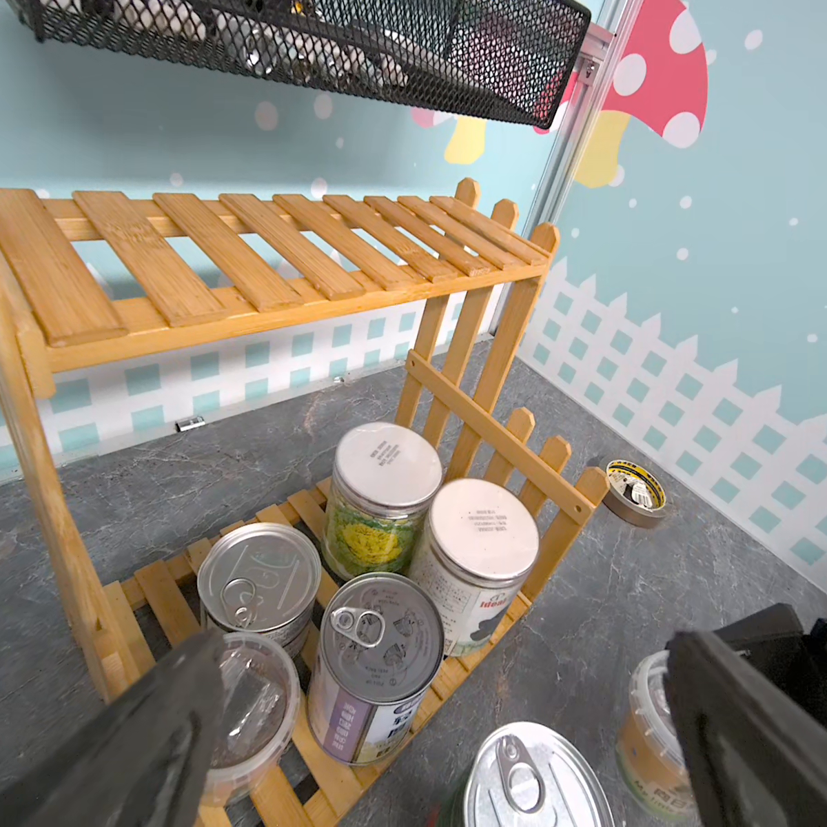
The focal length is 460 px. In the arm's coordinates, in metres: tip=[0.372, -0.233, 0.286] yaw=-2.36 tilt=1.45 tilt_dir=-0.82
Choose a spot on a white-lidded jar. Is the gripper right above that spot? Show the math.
White-lidded jar: at (385, 463)
Spot straight below the gripper: below the picture
Offset right in the picture ~ -0.006 m
Offset up in the picture ~ 0.218 m
Picture right, in the arm's axes = (cos(yaw), sin(yaw)) = (cos(-2.36), sin(-2.36)) = (-0.710, -0.704)
Picture up, in the arm's axes = (-sin(yaw), cos(yaw)) = (0.704, -0.710)
Move = offset right * picture right + offset up * picture up = -0.006 * (-0.710, -0.704) + 0.218 * (0.704, -0.710) = (0.158, -0.151) m
Goal = tip + move = (0.372, -0.233) + (0.158, -0.151) = (0.530, -0.384) m
Distance to move = sqrt(0.158**2 + (-0.151)**2) = 0.219 m
Lined up (within 0.02 m)? 0.219 >= 0.02, so no
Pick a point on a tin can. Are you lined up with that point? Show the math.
Tin can: at (380, 639)
Spot straight below the gripper: below the picture
Offset right in the picture ~ 0.006 m
Offset up in the picture ~ 0.100 m
Picture right, in the arm's axes = (cos(yaw), sin(yaw)) = (cos(-2.36), sin(-2.36)) = (-0.710, -0.704)
Picture up, in the arm's axes = (-sin(yaw), cos(yaw)) = (0.704, -0.710)
Move = offset right * picture right + offset up * picture up = 0.006 * (-0.710, -0.704) + 0.100 * (0.704, -0.710) = (0.066, -0.075) m
Goal = tip + move = (0.372, -0.233) + (0.066, -0.075) = (0.438, -0.308) m
Distance to move = sqrt(0.066**2 + (-0.075)**2) = 0.100 m
Lined up (within 0.02 m)? 0.100 >= 0.02, so no
